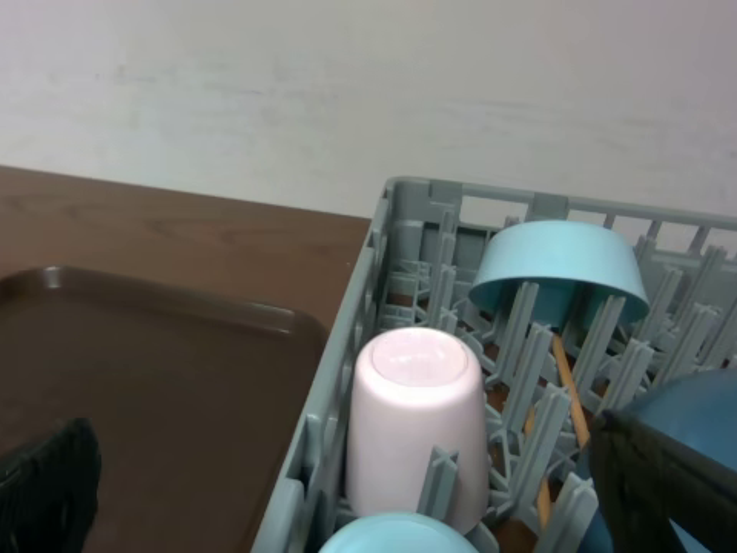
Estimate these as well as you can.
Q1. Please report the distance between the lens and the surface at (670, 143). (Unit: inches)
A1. approximately 20.8 in

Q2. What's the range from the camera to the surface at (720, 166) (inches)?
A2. approximately 20.8 in

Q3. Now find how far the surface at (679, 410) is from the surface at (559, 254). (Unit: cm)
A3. approximately 12.1 cm

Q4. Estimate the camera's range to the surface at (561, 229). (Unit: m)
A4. approximately 0.328 m

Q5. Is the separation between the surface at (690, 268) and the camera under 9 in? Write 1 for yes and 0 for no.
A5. 0

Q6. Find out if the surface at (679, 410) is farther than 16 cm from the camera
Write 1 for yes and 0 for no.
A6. 1

